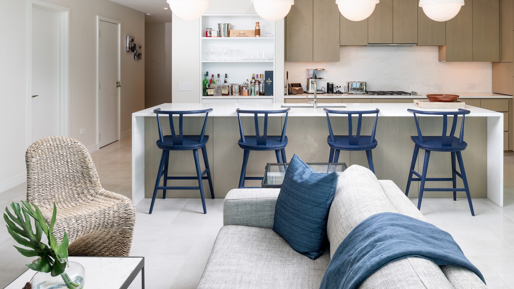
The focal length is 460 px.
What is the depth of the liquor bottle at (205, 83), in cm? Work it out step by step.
Edges: (205, 72), (205, 96)
True span ≈ 33.3 cm
Span in pixels = 96 − 72 = 24 px
Depth = focal length × true span ÷ span in pixels = 460 × 33.3 ÷ 24 = 638.2 cm
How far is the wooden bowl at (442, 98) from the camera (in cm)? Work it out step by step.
Edges: (426, 96), (459, 96)
True span ≈ 30.9 cm
Span in pixels = 459 − 426 = 33 px
Depth = focal length × true span ÷ span in pixels = 460 × 30.9 ÷ 33 = 430.7 cm
